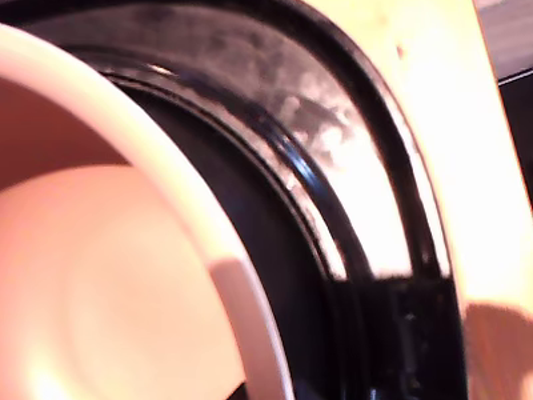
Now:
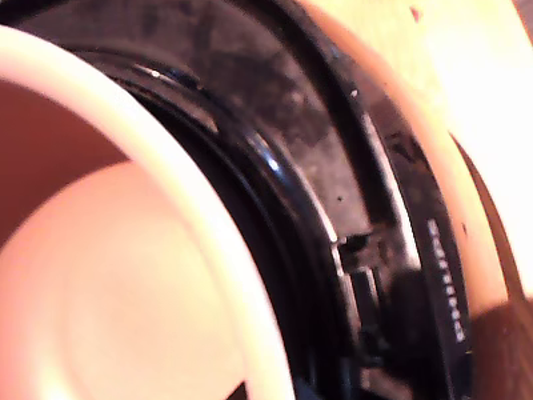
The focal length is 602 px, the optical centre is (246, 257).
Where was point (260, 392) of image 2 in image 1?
moved
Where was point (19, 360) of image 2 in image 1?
[34, 356]
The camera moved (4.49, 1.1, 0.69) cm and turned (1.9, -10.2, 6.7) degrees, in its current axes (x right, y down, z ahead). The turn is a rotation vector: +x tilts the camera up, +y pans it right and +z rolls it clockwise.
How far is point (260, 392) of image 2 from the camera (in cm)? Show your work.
Same point in image 1: it moved, so can't triangulate
Depth by eye: about 11.0 cm
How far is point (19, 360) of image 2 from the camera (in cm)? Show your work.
Same point in image 1: (34, 356)
Lens distortion: small
Corrected for the turn = (34, 356) rotated by (-1.9, 10.2, -6.7) degrees = (161, 389)
Disparity in x = 161 - 19 = 142 px
Pixels from centre = 161 - 246 = -85 px
Depth = (focal length * move right - pixels from centre * move ahead) / disparity = (602 * 4.49 - (-85) * 0.69) / 142 = (2702.98 - (-58.65)) / 142 = 2761.63 / 142 = 19.4 cm
